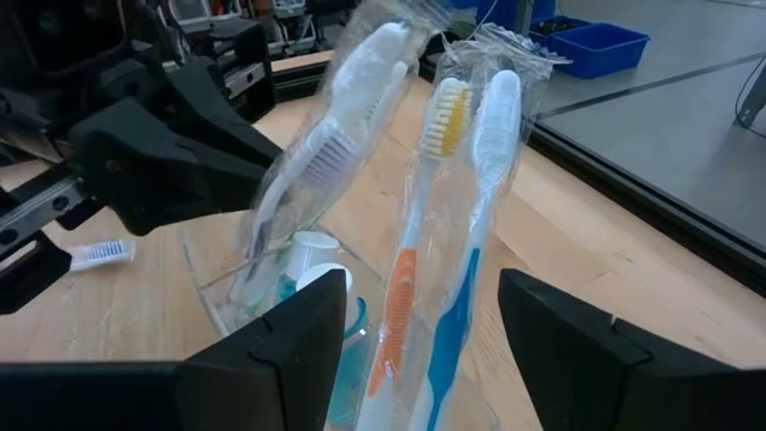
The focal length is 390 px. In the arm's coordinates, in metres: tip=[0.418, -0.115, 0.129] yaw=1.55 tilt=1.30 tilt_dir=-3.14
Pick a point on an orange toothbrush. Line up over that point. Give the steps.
Orange toothbrush: pixel (401, 298)
Going straight down, the gripper lands at: (426, 384)
Error right in the picture ≈ -0.008 m
Error up in the picture ≈ 0.026 m
Picture right, in the arm's axes = (cos(yaw), sin(yaw)) = (cos(1.55), sin(1.55)) = (0.021, 1.000)
Picture up, in the arm's axes = (-sin(yaw), cos(yaw)) = (-1.000, 0.021)
Move = error right × picture right + error up × picture up = -0.008 × (0.021, 1.000) + 0.026 × (-1.000, 0.021) = (-0.026, -0.007) m
Goal = tip + move = (0.418, -0.115) + (-0.026, -0.007) = (0.392, -0.122) m
Distance to move = √((-0.026)² + (-0.007)²) = 0.027 m
Lined up to begin with (within 0.02 m)? 0.027 ≥ 0.02, so no
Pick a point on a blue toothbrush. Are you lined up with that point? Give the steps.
Blue toothbrush: pixel (480, 156)
Going straight down, the gripper lands at: (426, 384)
Error right in the picture ≈ 0.020 m
Error up in the picture ≈ 0.030 m
Picture right, in the arm's axes = (cos(yaw), sin(yaw)) = (cos(1.55), sin(1.55)) = (0.021, 1.000)
Picture up, in the arm's axes = (-sin(yaw), cos(yaw)) = (-1.000, 0.021)
Move = error right × picture right + error up × picture up = 0.020 × (0.021, 1.000) + 0.030 × (-1.000, 0.021) = (-0.030, 0.021) m
Goal = tip + move = (0.418, -0.115) + (-0.030, 0.021) = (0.388, -0.094) m
Distance to move = √((-0.030)² + 0.021²) = 0.037 m
Lined up (within 0.02 m)? 0.037 ≥ 0.02, so no
